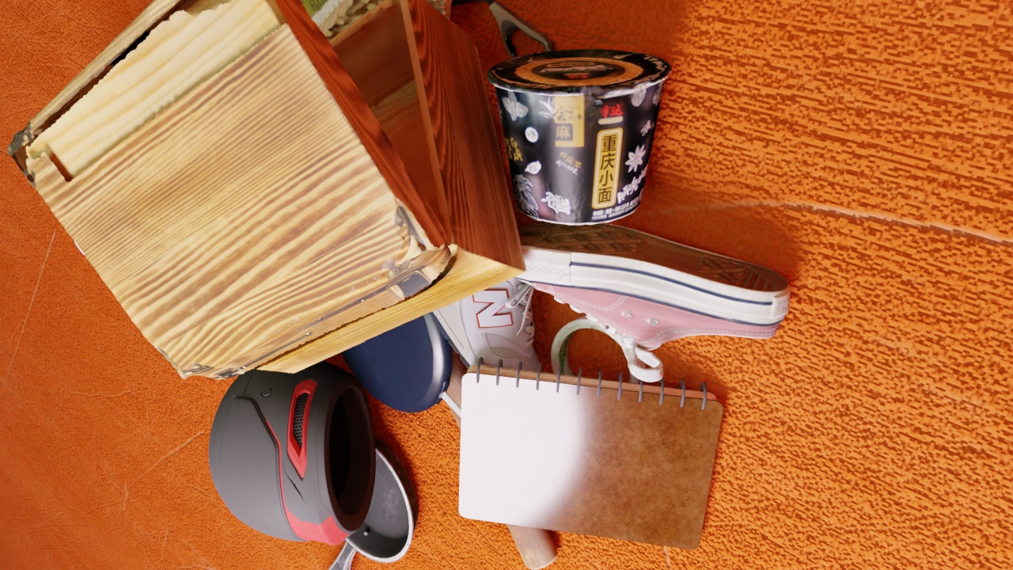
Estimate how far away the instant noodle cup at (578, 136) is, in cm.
57.3
